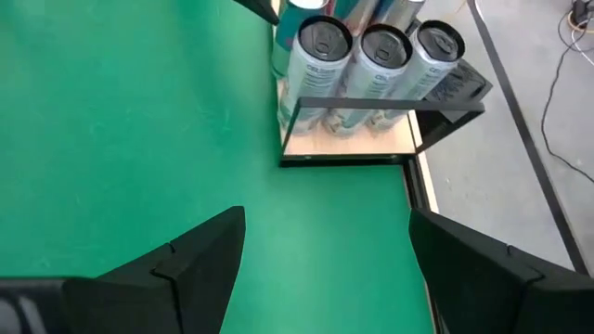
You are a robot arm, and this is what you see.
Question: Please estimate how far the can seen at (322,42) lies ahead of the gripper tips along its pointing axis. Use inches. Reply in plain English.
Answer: Roughly 8.4 inches.

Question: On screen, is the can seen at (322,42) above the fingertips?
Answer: Yes.

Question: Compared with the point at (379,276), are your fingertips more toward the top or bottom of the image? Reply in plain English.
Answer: The fingertips are closer to the top edge than the point at (379,276).

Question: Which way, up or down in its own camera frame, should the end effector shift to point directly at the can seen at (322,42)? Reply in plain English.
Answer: It's up.

